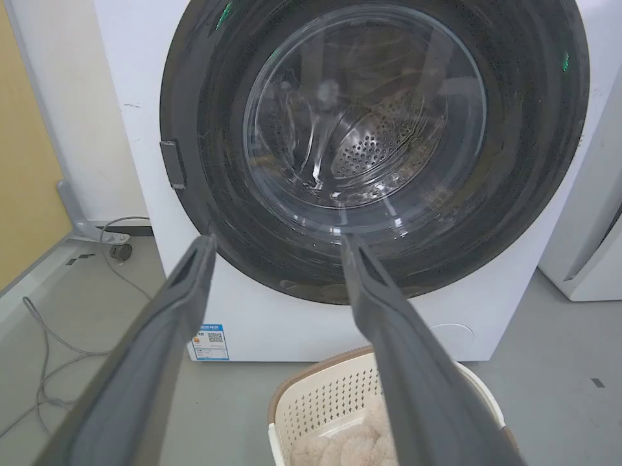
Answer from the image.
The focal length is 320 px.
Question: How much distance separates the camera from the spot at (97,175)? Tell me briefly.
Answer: Around 96.6 cm.

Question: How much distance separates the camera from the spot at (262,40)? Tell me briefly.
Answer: Around 34.1 cm.

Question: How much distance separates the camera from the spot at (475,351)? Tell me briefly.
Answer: Around 63.9 cm.

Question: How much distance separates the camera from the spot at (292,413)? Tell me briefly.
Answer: Around 49.9 cm.

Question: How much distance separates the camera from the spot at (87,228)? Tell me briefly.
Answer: Around 100.2 cm.

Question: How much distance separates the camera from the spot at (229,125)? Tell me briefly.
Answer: Around 39.4 cm.

